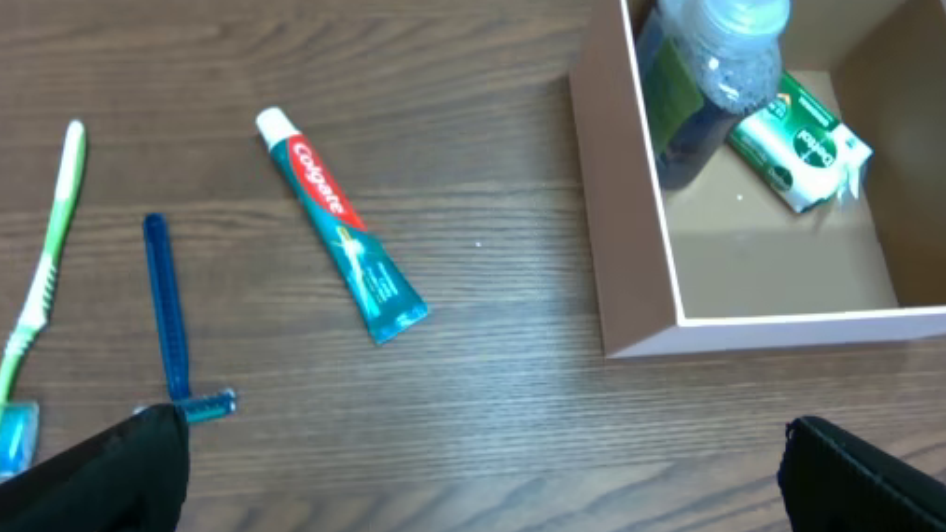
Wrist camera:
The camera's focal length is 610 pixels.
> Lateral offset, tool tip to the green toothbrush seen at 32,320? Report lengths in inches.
9.1in to the left.
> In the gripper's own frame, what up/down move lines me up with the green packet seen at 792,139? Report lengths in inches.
1.5in down.
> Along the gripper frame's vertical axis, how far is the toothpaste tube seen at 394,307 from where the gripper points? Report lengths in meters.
0.108m down.
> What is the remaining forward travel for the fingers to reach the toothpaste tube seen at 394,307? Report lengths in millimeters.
195mm.
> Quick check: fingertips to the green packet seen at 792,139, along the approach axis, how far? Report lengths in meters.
0.267m.
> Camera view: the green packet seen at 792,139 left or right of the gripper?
Right.
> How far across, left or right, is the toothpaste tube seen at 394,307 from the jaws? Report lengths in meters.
0.049m to the left.
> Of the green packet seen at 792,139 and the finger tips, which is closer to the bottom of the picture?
The finger tips.
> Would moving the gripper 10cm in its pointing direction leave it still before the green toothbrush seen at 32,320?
Yes.
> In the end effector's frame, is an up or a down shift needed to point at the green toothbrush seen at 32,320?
Down.
